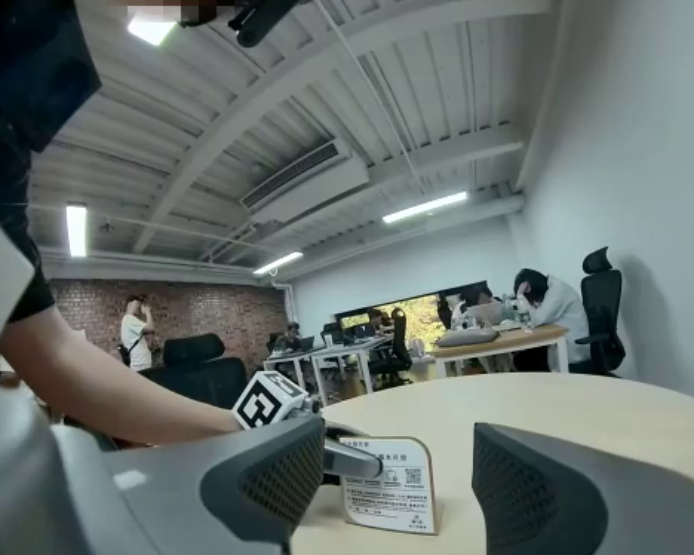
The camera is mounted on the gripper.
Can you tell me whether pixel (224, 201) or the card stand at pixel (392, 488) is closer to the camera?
The card stand at pixel (392, 488)

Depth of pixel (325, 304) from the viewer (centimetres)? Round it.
506 cm

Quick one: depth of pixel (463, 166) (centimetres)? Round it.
275 cm

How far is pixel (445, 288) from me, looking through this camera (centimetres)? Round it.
381 cm

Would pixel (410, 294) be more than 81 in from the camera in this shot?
Yes

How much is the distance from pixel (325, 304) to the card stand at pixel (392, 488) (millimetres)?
4926 mm

